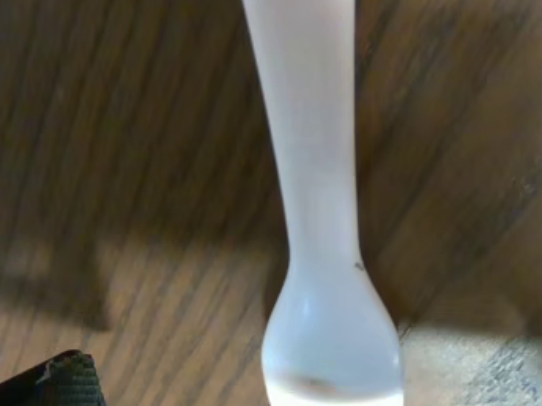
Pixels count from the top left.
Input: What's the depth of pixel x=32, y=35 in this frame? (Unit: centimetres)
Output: 9.3 cm.
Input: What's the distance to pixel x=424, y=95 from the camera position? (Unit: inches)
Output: 3.2 in.
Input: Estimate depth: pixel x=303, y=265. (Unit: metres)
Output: 0.091 m.
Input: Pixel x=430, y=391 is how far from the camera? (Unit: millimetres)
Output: 101 mm.
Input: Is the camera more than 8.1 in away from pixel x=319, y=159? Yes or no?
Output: No.
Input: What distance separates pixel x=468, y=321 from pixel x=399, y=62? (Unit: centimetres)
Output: 5.0 cm.
